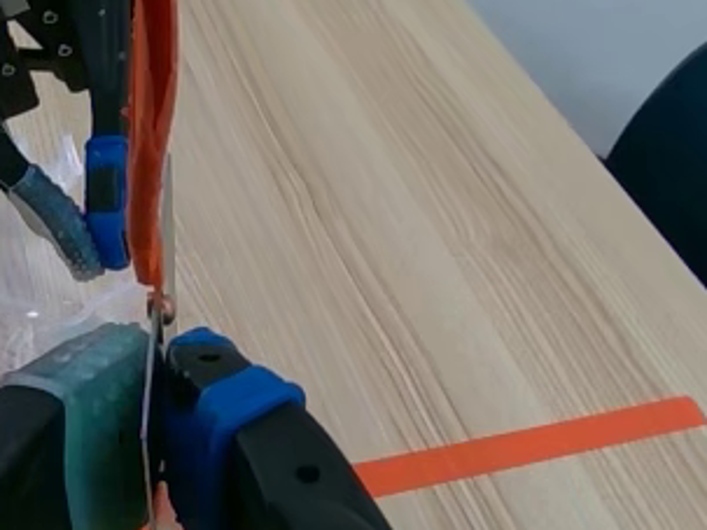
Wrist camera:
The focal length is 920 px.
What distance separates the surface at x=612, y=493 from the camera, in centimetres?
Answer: 46.1 centimetres
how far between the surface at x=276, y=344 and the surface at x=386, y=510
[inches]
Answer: 4.3 inches
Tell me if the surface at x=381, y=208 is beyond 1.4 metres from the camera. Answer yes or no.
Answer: no
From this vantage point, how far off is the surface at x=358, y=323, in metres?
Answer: 0.509 metres
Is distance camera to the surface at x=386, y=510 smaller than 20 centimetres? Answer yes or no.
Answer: no
